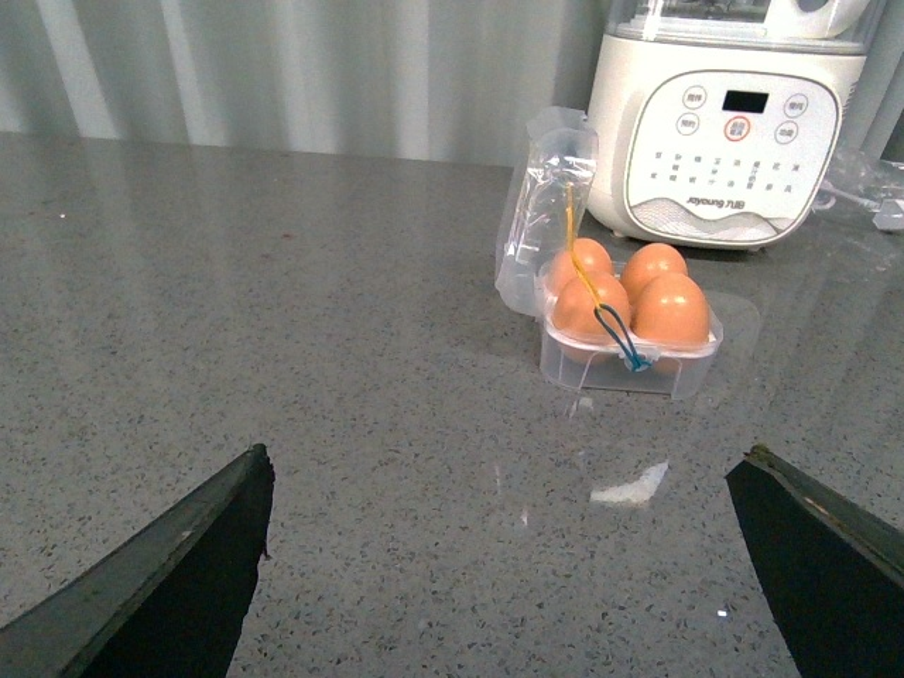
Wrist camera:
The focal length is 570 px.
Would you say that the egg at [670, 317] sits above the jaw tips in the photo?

yes

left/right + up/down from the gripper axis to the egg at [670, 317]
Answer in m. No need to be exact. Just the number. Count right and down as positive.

0.11, 0.07

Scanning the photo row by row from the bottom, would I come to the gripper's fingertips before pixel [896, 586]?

no

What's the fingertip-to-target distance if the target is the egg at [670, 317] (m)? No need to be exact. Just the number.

0.24

